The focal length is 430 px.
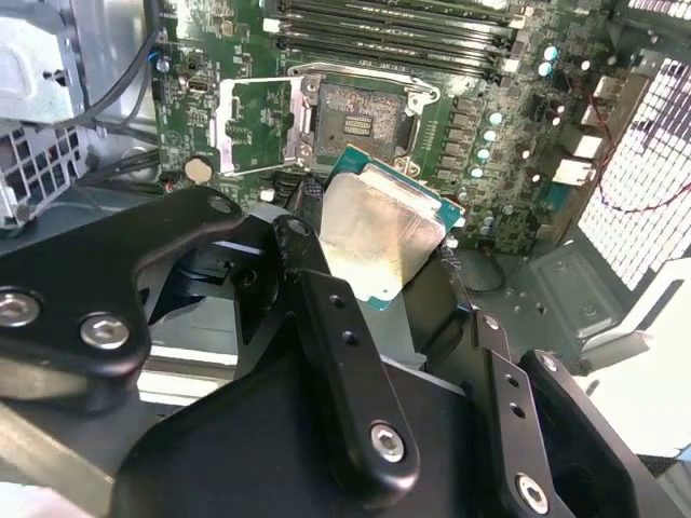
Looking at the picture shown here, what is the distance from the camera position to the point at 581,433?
0.305 feet

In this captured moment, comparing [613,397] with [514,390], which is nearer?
[514,390]

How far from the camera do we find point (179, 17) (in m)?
0.266

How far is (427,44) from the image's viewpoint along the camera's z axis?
27.0 cm

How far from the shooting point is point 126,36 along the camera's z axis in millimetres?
284

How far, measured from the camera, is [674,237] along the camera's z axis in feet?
0.714

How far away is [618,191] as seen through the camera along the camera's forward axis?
26.4cm

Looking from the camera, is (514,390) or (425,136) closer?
(514,390)

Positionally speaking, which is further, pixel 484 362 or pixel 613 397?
pixel 613 397

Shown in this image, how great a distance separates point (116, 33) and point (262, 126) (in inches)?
4.44

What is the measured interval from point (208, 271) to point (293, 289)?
0.084 feet

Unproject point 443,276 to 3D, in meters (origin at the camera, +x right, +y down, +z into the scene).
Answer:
(0.032, 0.006, 0.137)

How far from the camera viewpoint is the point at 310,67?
27.9 centimetres

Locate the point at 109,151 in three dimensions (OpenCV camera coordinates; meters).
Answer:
(-0.185, -0.083, 0.336)

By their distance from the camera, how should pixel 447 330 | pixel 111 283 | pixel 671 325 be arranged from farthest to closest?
pixel 671 325
pixel 447 330
pixel 111 283

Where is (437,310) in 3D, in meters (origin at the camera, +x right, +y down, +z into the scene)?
(0.029, 0.016, 0.132)

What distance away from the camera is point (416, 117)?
295mm

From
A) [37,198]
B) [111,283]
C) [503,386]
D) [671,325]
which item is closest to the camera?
[111,283]

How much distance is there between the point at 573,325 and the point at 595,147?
119 millimetres

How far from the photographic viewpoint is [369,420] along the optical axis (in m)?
0.063

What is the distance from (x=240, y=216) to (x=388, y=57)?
215 millimetres

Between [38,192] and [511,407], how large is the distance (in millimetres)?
316

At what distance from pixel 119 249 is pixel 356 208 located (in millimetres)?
78
